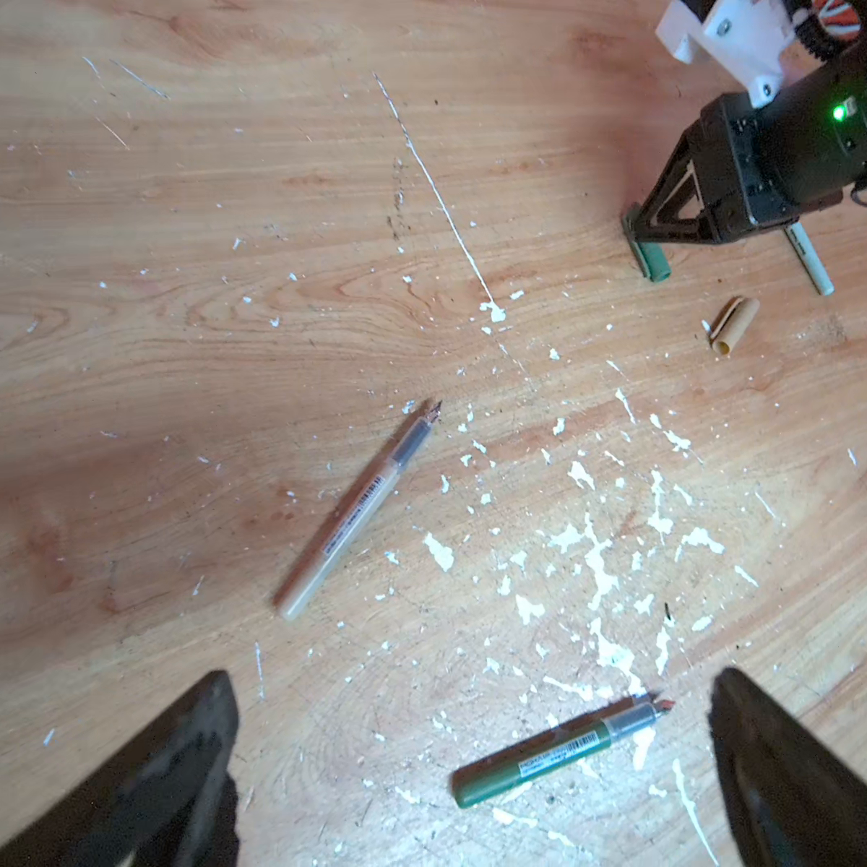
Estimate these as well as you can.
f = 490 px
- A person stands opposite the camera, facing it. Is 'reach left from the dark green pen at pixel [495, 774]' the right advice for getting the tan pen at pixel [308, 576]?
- no
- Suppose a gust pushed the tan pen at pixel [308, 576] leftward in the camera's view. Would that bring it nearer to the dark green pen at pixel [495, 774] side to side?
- no
